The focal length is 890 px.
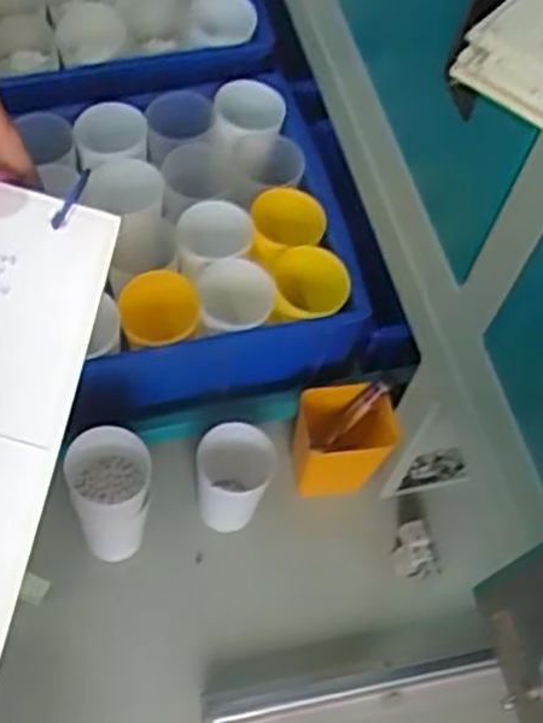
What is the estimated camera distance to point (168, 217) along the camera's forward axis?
0.769 m

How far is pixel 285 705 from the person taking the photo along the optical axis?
71.3cm

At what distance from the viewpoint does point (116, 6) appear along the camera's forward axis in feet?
2.988

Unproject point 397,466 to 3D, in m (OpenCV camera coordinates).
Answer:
(0.110, 0.096, 0.807)

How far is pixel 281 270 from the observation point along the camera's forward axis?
773 mm

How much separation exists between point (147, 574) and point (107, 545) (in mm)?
54

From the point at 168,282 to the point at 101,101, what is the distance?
204 mm

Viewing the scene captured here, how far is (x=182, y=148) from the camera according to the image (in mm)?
809

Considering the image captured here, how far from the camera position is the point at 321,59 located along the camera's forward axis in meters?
0.914

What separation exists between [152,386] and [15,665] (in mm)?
258

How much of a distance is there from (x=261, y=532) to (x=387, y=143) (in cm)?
37.7

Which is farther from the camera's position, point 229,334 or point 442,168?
point 442,168

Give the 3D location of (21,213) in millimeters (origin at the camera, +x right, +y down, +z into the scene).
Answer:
(-92, -53, 330)

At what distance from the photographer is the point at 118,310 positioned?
2.340 ft

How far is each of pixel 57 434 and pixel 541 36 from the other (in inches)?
7.81

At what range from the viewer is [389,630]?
29.89 inches

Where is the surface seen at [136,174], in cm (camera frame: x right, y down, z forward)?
(-12.0, -16.1, 80.9)

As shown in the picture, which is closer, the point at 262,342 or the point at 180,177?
the point at 262,342

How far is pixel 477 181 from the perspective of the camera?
82.6cm
